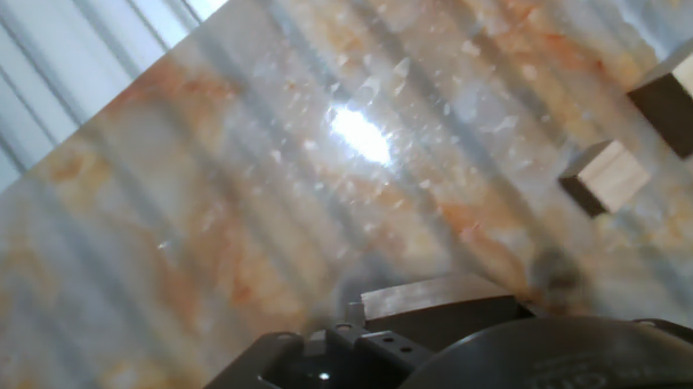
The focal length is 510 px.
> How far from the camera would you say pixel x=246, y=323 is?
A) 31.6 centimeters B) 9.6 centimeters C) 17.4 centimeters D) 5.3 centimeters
A
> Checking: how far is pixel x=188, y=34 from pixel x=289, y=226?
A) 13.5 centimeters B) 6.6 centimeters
A
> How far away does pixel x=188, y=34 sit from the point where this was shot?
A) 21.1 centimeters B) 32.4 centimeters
B
